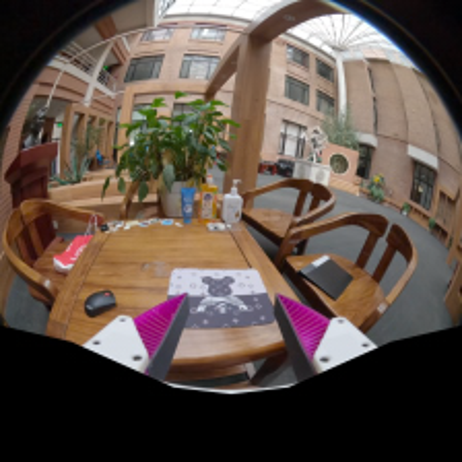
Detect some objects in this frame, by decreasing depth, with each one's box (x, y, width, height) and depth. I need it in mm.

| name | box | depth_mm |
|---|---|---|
| green potted plant | [367, 173, 19, 29] | 5468 |
| wooden chair | [241, 179, 95, 75] | 1315 |
| green potted plant | [116, 97, 123, 120] | 1116 |
| white pump bottle | [221, 179, 22, 46] | 809 |
| black notebook | [299, 258, 54, 41] | 784 |
| yellow bottle | [200, 173, 19, 50] | 762 |
| blue tube | [182, 188, 14, 35] | 758 |
| wooden chair | [280, 212, 137, 120] | 622 |
| black computer mouse | [85, 291, 31, 27] | 304 |

